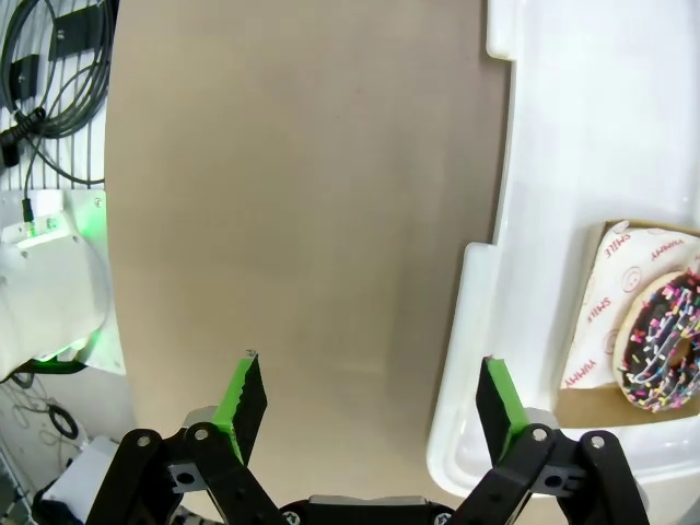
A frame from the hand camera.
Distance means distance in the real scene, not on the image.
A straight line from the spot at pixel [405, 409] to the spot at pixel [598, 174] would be 8 inches long.
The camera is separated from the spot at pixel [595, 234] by 8 inches.
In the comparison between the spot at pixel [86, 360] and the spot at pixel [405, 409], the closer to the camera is the spot at pixel [405, 409].
